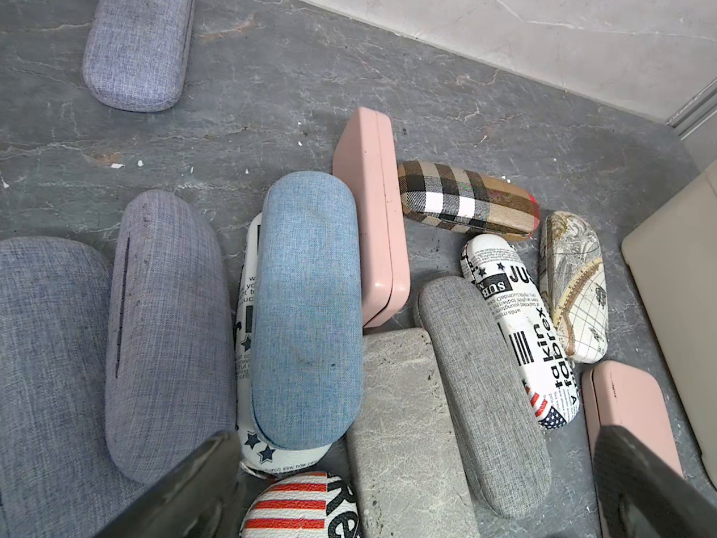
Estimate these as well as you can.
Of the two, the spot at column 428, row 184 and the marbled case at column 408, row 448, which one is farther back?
The spot at column 428, row 184
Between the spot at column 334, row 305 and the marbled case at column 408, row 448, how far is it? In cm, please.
Approx. 9.4 cm
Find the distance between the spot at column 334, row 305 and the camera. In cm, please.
Approx. 23.2 cm
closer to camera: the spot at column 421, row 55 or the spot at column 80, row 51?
The spot at column 80, row 51
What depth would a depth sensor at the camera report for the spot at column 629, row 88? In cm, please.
Approx. 59.7 cm
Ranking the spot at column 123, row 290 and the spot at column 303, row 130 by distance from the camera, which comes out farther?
The spot at column 303, row 130
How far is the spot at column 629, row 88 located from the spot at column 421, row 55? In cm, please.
Approx. 41.7 cm
